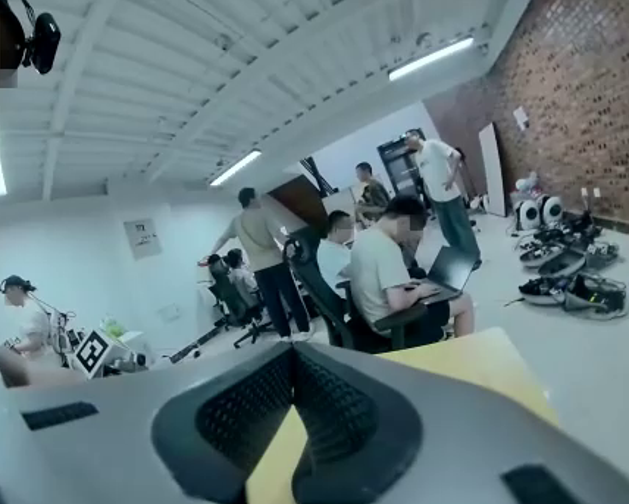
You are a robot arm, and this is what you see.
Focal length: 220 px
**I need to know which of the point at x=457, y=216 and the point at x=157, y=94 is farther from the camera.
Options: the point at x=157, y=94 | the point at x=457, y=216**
the point at x=457, y=216

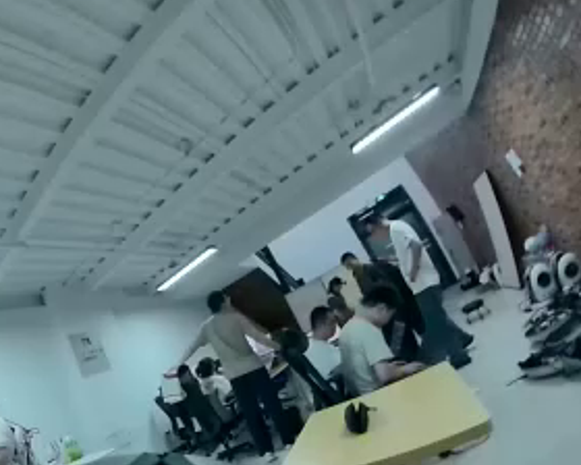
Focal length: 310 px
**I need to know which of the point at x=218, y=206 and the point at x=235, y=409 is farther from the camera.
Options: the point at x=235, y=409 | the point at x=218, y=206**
the point at x=218, y=206

